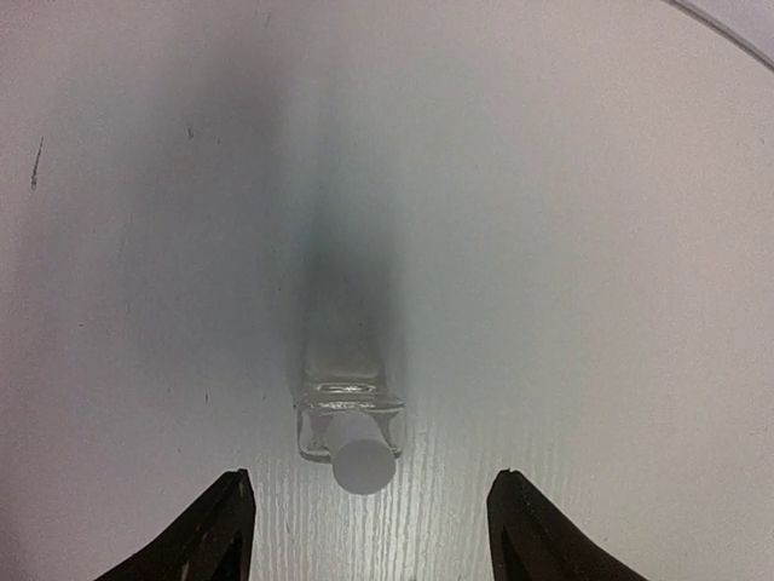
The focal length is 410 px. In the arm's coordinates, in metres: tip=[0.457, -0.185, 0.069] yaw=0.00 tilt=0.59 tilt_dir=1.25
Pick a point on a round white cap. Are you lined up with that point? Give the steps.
Round white cap: pixel (360, 454)
Spot straight below the gripper: (364, 467)
Gap right in the picture ≈ -0.002 m
Gap up in the picture ≈ 0.004 m
Picture right, in the arm's axes = (cos(yaw), sin(yaw)) = (cos(0.00), sin(0.00)) = (1.000, 0.000)
Picture up, in the arm's axes = (-sin(yaw), cos(yaw)) = (0.000, 1.000)
Move = gap right * picture right + gap up * picture up = -0.002 * (1.000, 0.000) + 0.004 * (0.000, 1.000) = (-0.002, 0.004) m
New position = tip + move = (0.457, -0.185) + (-0.002, 0.004) = (0.455, -0.181) m
Length of the move = sqrt((-0.002)^2 + 0.004^2) = 0.004 m
Lined up (within 0.02 m)? 0.004 < 0.02, so yes
